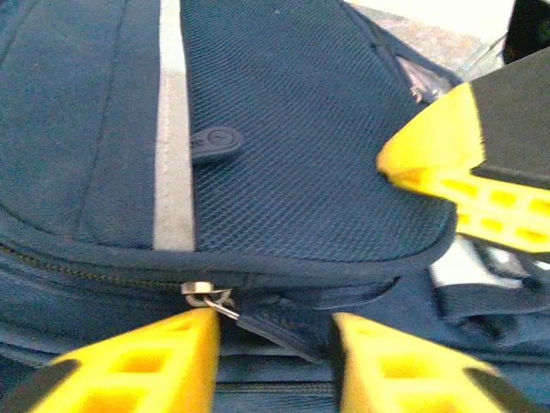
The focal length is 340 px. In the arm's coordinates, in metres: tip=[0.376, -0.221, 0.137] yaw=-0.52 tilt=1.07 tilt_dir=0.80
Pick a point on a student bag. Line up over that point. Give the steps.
Student bag: pixel (292, 164)
Where the gripper would land: (266, 336)
Gap right in the image ≈ 0.002 m
Gap up in the image ≈ 0.053 m
Image right, in the arm's axes = (cos(yaw), sin(yaw)) = (cos(-0.52), sin(-0.52)) = (0.868, -0.497)
Image up, in the arm's axes = (-sin(yaw), cos(yaw)) = (0.497, 0.868)
Move = gap right · image right + gap up · image up = 0.002 · (0.868, -0.497) + 0.053 · (0.497, 0.868) = (0.028, 0.045) m
Goal = tip + move = (0.376, -0.221) + (0.028, 0.045) = (0.404, -0.176) m
Distance to move = √(0.028² + 0.045²) = 0.053 m
Lined up to begin with (within 0.02 m)? 0.053 ≥ 0.02, so no
